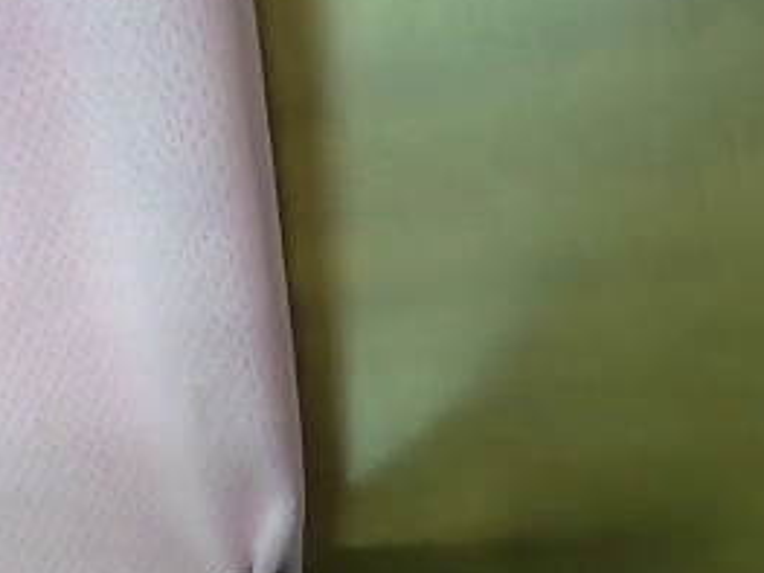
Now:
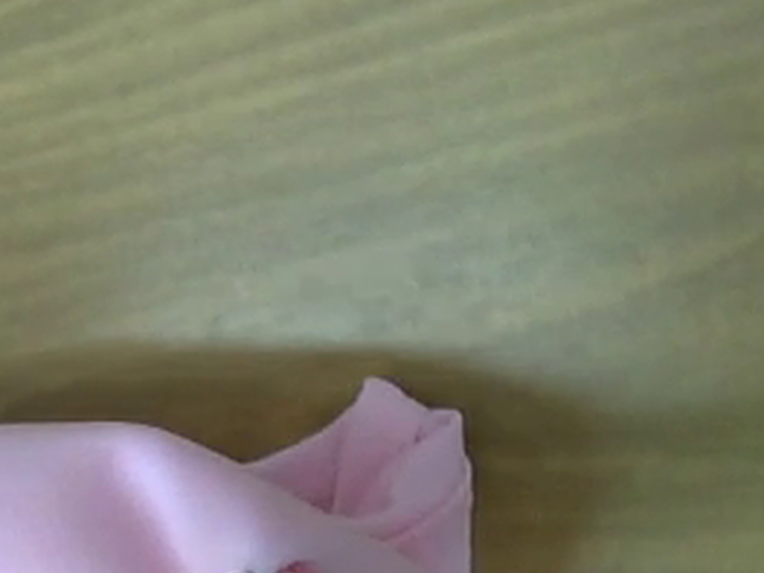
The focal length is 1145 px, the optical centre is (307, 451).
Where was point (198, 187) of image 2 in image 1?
out of view
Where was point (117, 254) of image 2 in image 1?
out of view
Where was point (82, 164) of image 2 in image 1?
out of view
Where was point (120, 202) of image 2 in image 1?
out of view
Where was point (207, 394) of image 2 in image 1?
out of view
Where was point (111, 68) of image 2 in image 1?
out of view
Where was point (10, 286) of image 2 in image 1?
out of view
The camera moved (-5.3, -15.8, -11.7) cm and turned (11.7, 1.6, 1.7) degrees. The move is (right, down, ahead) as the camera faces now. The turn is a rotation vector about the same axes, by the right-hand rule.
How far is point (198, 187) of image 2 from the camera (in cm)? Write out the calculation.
Same point in image 1: out of view, so can't triangulate
Estimated depth: about 23.8 cm
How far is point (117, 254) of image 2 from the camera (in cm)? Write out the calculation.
Same point in image 1: out of view, so can't triangulate
Estimated depth: about 25.0 cm
